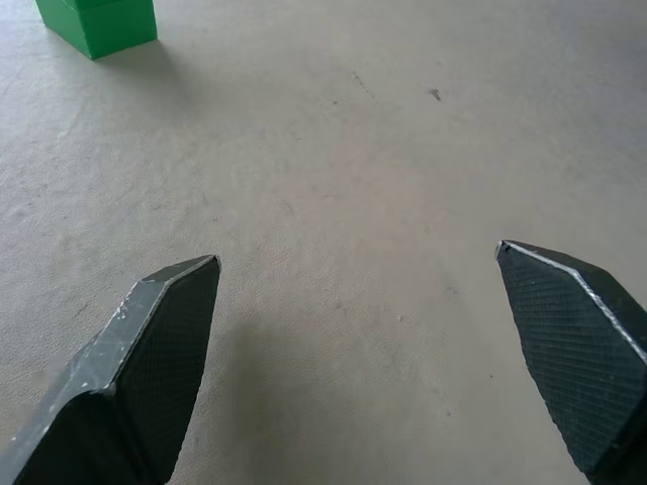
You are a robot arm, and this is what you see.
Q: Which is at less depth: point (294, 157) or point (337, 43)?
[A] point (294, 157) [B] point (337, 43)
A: A
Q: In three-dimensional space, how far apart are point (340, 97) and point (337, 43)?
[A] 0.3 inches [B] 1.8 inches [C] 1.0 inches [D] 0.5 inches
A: B
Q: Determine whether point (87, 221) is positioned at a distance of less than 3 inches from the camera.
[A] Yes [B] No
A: B
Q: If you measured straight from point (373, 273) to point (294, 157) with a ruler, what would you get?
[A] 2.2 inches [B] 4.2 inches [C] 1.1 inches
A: A
